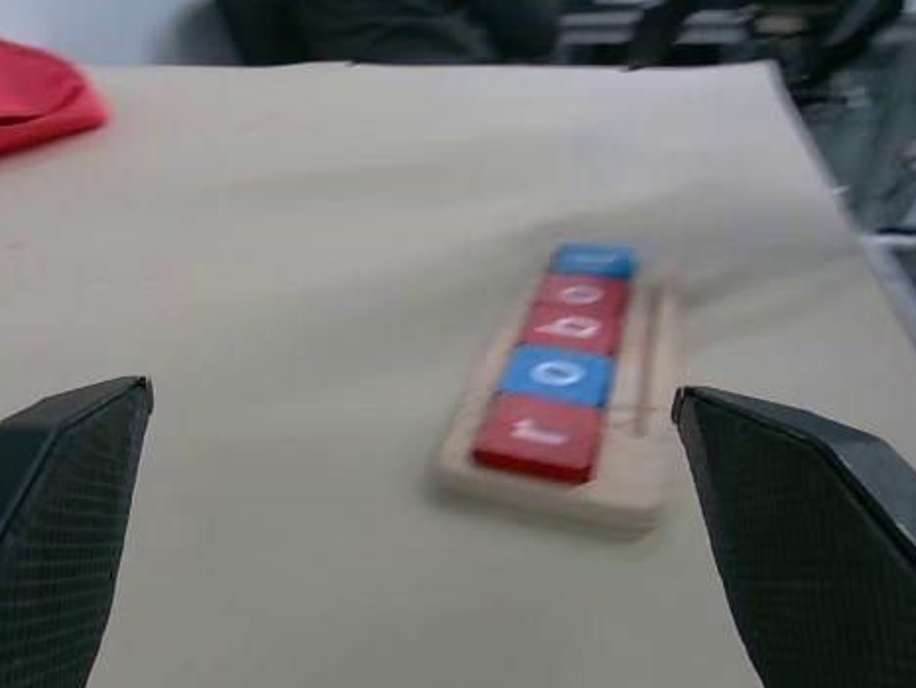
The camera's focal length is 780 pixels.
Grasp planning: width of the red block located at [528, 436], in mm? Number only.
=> 29
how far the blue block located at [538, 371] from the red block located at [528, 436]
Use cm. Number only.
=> 3.2
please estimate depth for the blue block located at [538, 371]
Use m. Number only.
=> 0.224
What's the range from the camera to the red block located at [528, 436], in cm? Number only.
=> 19.8
